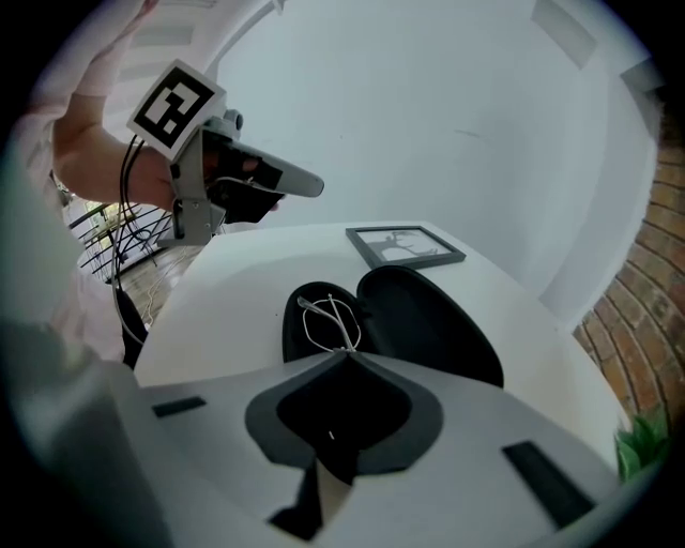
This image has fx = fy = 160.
From the viewpoint of this shot, is the point at (382,203) under 30 inches away?
=> yes
how far the point at (378,243) from the point at (485,194)
=> Close to 17.3 inches.
From the camera, how far is the point at (467,298)?
=> Roughly 7.8 inches.
How far does the point at (218,191) lie from the point of view of this shot?
=> Roughly 5.3 inches from the viewpoint.
In three-dimensional space, how far apart are the point at (218,191) and the point at (467,298)?
=> Roughly 13.3 inches.
The point at (485,194) vs the point at (481,291), which is nearer the lens?
=> That would be the point at (481,291).
Please compute the straight-line distance between the point at (386,256) and the point at (382,203).
=> They're about 17.0 inches apart.
At what distance from the camera does the point at (378,243) appear?
=> 11.8 inches, roughly.
